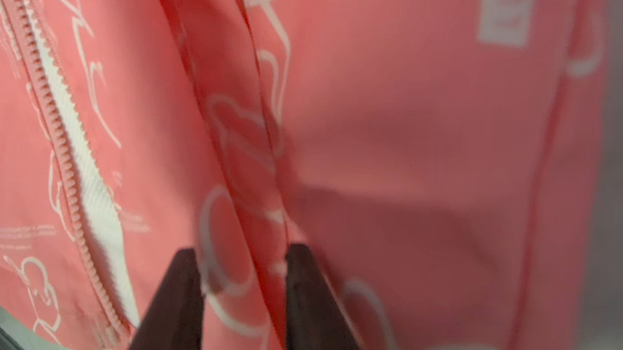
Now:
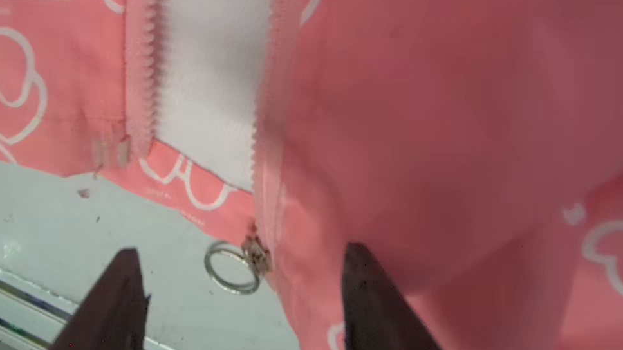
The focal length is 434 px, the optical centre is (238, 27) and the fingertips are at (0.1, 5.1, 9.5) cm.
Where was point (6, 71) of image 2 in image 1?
[37, 282]
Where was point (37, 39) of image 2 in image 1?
[45, 261]
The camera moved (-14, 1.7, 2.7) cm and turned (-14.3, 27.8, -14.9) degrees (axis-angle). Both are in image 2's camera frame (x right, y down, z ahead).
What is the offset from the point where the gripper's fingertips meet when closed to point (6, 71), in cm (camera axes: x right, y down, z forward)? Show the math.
Match in image 1: (37, 282)
Lens distortion: small
Corrected for the turn = (37, 282) rotated by (14.3, -27.8, 14.9) degrees = (-354, 127)
Parallax in x = -354 - 6 = -360 px
Pixels from centre = -354 - 238 = -592 px
Depth = (focal length · move right - pixels from centre · move ahead) / parallax = (434 · (-14) - (-592) · 2.7) / (-360) = (-6076 - (-1598.4)) / (-360) = -4477.6 / (-360) = 12.4 cm
Right of the camera = (x - centre x) · depth / focal length = (6 - 238) · 12.4 / 434 = -6.6 cm
Down from the camera = (y - centre y) · depth / focal length = (71 - 27) · 12.4 / 434 = 1.3 cm
From the fingertips = (right, down, depth) - fingertips = (-6.6, 1.3, 12.4) - (0.1, 5.1, 9.5) = (-6.7, -3.8, 2.9) cm
Is that point where the fingertips would close? no
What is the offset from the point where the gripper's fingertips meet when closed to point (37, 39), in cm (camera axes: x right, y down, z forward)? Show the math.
Match in image 1: (45, 261)
Lens distortion: small
Corrected for the turn = (45, 261) rotated by (14.3, -27.8, 14.9) degrees = (-335, 102)
Parallax in x = -335 - 37 = -372 px
Pixels from centre = -335 - 238 = -573 px
Depth = (focal length · move right - pixels from centre · move ahead) / parallax = (434 · (-14) - (-573) · 2.7) / (-372) = (-6076 - (-1547.1)) / (-372) = -4528.9 / (-372) = 12.2 cm
Right of the camera = (x - centre x) · depth / focal length = (37 - 238) · 12.2 / 434 = -5.7 cm
Down from the camera = (y - centre y) · depth / focal length = (39 - 27) · 12.2 / 434 = 0.3 cm
From the fingertips = (right, down, depth) - fingertips = (-5.7, 0.3, 12.2) - (0.1, 5.1, 9.5) = (-5.8, -4.8, 2.7) cm
Is that point where the fingertips would close? no
